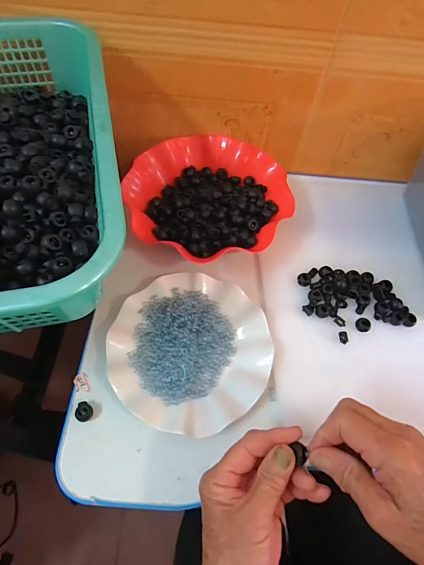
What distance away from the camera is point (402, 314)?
16.83 inches

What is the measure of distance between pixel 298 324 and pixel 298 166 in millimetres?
288

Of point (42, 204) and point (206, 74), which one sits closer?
point (42, 204)

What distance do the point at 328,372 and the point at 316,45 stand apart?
1.299ft

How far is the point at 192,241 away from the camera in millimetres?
433

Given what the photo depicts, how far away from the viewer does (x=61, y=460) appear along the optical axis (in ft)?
1.11

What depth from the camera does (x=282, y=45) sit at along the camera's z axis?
422 mm

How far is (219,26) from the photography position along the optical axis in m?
0.41

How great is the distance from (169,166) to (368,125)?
304 mm

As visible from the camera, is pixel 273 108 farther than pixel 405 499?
Yes

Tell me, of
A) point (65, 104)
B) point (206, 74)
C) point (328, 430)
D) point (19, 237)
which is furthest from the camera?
point (206, 74)

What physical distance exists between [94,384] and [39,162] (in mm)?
238

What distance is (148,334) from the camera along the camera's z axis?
400 mm

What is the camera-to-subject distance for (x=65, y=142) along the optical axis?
0.35 m

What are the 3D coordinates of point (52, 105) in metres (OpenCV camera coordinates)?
(-0.187, -0.208, 0.397)

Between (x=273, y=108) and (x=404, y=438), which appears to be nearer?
(x=404, y=438)

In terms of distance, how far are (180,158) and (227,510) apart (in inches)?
17.75

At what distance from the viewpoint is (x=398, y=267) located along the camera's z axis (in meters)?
0.47

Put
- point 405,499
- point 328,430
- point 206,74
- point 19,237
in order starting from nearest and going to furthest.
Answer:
1. point 405,499
2. point 328,430
3. point 19,237
4. point 206,74

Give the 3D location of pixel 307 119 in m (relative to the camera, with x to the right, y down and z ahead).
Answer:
(0.141, -0.241, 0.502)

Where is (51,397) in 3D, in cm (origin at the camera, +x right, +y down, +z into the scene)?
(-24.1, 17.3, 50.9)

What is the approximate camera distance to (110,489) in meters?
0.33

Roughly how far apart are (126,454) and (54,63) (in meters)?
0.47
